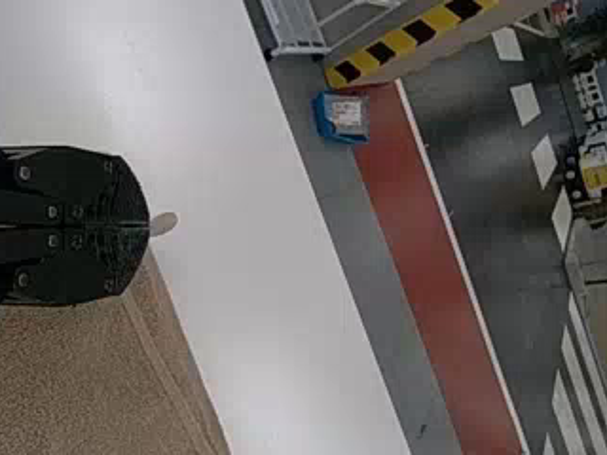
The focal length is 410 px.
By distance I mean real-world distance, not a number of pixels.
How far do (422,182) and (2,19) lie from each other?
103.96 inches

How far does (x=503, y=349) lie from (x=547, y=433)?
1.033 m

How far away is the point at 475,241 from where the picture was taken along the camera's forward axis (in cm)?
323.8

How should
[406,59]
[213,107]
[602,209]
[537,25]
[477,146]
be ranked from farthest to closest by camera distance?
[537,25] → [602,209] → [477,146] → [406,59] → [213,107]

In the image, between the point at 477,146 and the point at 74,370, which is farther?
the point at 477,146

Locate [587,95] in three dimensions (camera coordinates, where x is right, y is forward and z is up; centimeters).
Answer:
(840.1, 1240.0, 391.7)

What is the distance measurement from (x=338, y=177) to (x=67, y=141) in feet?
5.679

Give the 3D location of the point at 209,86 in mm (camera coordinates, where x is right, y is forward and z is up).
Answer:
(-84, 363, 127)

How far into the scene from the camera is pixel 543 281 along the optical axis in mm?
4674

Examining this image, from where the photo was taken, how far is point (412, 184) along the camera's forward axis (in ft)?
8.514

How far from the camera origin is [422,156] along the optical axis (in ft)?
9.204

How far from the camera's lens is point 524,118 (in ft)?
19.681

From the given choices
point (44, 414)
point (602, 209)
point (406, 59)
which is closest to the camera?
point (44, 414)

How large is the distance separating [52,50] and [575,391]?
224.70 inches

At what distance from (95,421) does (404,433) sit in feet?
6.445

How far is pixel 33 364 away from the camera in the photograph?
215mm

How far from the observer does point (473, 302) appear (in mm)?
2931

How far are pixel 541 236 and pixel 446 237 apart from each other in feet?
9.956

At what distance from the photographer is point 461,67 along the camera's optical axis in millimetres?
4086

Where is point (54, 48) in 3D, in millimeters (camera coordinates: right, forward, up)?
(-168, 267, 121)

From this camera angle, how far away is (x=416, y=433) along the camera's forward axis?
198.5 centimetres

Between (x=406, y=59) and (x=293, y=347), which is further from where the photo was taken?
(x=406, y=59)

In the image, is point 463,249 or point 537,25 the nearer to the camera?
point 463,249
